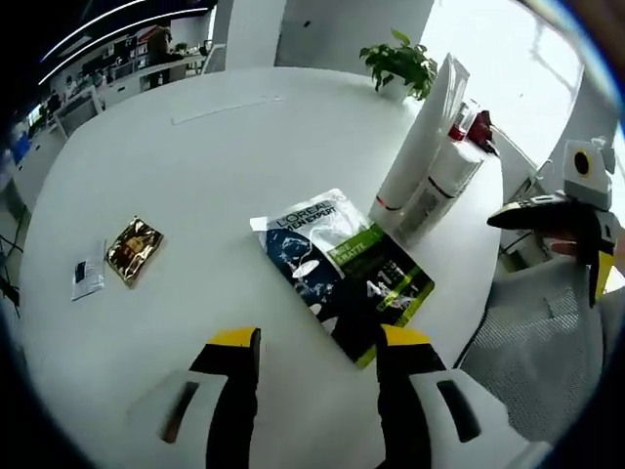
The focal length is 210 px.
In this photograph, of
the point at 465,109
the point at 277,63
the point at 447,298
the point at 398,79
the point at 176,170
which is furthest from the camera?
the point at 277,63

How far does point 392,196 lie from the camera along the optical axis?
0.190 meters

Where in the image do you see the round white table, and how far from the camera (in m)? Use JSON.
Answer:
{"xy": [195, 166], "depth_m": 0.232}

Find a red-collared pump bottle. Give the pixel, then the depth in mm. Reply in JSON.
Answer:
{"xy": [457, 132], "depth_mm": 148}

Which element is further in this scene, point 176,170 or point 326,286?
point 176,170

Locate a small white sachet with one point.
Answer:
[88, 277]

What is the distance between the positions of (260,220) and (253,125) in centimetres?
23.0

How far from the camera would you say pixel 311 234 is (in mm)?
193

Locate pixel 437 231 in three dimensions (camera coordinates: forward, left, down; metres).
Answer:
(0.247, -0.163, -0.005)

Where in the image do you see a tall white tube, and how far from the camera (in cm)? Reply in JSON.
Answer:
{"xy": [419, 138], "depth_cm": 13.9}

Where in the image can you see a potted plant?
[400,63]

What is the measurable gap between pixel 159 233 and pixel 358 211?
8.60 inches

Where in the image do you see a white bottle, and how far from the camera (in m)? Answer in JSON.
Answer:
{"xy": [444, 181], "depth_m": 0.149}

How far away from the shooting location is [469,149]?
0.143 m

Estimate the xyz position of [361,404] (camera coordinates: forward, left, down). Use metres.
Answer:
(0.115, -0.034, 0.129)

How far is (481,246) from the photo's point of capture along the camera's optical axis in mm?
253

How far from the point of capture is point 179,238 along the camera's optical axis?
167mm

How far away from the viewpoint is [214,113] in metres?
0.341

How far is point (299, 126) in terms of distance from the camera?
0.345 metres

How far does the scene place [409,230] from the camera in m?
0.200

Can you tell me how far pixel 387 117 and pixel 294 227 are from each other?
51.2cm

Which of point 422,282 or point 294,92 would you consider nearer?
point 422,282

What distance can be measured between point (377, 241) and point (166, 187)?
25.8 centimetres
